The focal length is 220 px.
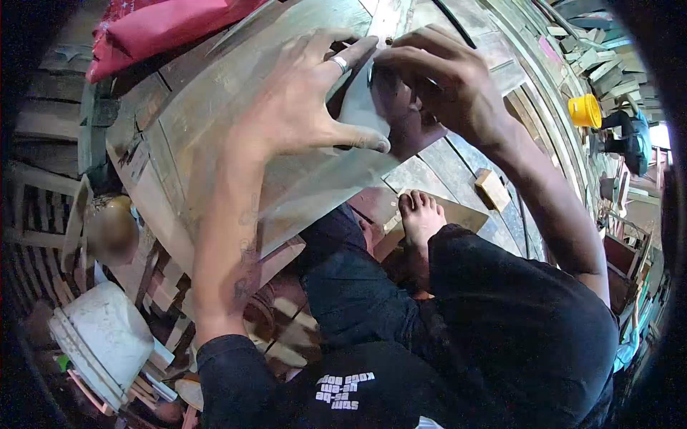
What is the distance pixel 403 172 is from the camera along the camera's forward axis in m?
0.928

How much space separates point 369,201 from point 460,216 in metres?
0.461

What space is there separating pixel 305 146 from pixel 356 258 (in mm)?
272

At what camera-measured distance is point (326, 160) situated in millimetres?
234

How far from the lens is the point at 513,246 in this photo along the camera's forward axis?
104.8 centimetres

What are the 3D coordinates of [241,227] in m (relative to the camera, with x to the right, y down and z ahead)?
(-0.096, 0.008, 0.199)

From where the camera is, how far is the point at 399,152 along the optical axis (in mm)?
240

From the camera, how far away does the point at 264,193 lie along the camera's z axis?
238 mm

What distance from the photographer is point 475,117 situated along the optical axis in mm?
141

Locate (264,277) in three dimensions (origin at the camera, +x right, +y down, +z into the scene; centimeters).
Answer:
(-10.7, 8.2, 29.3)

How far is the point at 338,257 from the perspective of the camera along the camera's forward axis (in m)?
0.424

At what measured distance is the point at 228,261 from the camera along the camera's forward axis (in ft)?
0.662

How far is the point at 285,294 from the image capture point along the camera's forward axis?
1.055m

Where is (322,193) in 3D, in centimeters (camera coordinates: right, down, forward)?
(-2.1, -3.0, 25.3)
